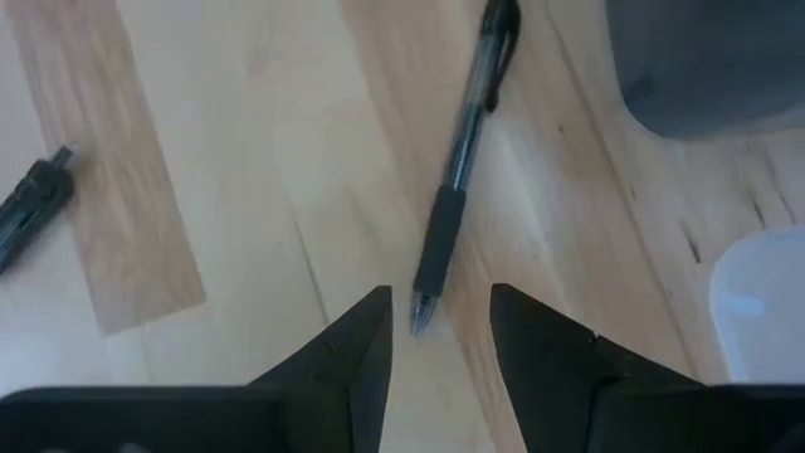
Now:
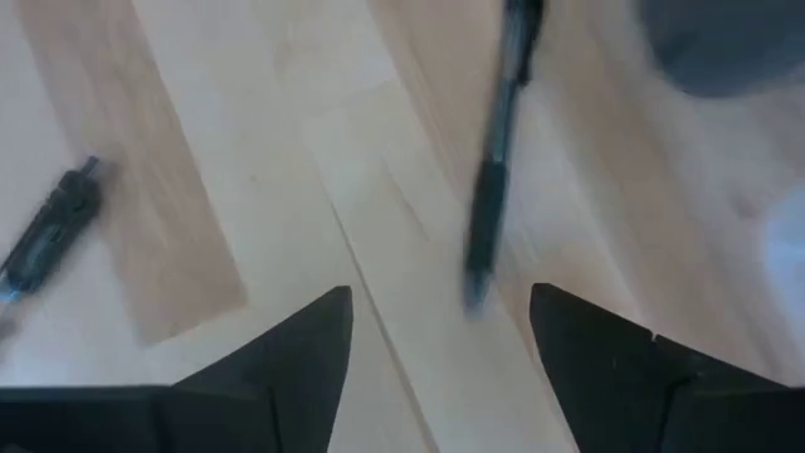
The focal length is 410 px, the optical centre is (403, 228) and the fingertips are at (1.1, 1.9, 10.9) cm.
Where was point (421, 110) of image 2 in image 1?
[389, 129]
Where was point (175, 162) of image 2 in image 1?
[145, 161]
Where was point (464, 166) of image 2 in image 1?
[425, 186]
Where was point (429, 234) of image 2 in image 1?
[384, 251]
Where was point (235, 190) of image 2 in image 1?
[202, 194]
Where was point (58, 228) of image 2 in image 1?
[25, 216]
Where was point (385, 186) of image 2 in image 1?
[346, 202]
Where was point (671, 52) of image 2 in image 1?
[635, 93]
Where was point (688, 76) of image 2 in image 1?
[651, 116]
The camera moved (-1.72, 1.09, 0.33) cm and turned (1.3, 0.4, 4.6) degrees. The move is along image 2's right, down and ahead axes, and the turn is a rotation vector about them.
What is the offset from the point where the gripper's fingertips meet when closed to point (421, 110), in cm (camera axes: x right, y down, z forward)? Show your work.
In image 1: (389, 129)
Lens distortion: small
Without the rotation = (389, 129) rotated by (-1.3, -0.4, -4.6) degrees = (379, 140)
Shift in x = 379 − 421 = -42 px
Pixels from centre = 379 − 403 = -24 px
Depth = (focal length × move right − pixels from centre × move ahead) / shift = (410 × (-1.72) − (-24) × 0.33) / (-42) = (-705.2 − (-7.92)) / (-42) = -697.28 / (-42) = 16.6 cm
Right of the camera = (x − centre x) × depth / focal length = (421 − 403) × 16.6 / 410 = 0.7 cm
Down from the camera = (y − centre y) × depth / focal length = (110 − 228) × 16.6 / 410 = -4.8 cm
From the fingertips = (right, down, depth) − fingertips = (0.7, -4.8, 16.6) − (1.1, 1.9, 10.9) = (-0.4, -6.7, 5.7) cm
Between the fingers? no
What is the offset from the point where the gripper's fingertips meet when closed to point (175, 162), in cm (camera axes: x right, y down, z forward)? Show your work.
In image 1: (145, 161)
Lens distortion: small
Without the rotation = (145, 161) rotated by (-1.3, -0.4, -4.6) degrees = (138, 191)
Shift in x = 138 − 175 = -37 px
Pixels from centre = 138 − 403 = -265 px
Depth = (focal length × move right − pixels from centre × move ahead) / shift = (410 × (-1.72) − (-265) × 0.33) / (-37) = (-705.2 − (-87.45)) / (-37) = -617.75 / (-37) = 16.7 cm
Right of the camera = (x − centre x) × depth / focal length = (175 − 403) × 16.7 / 410 = -9.3 cm
Down from the camera = (y − centre y) × depth / focal length = (162 − 228) × 16.7 / 410 = -2.7 cm
From the fingertips = (right, down, depth) − fingertips = (-9.3, -2.7, 16.7) − (1.1, 1.9, 10.9) = (-10.4, -4.6, 5.8) cm
Between the fingers? no
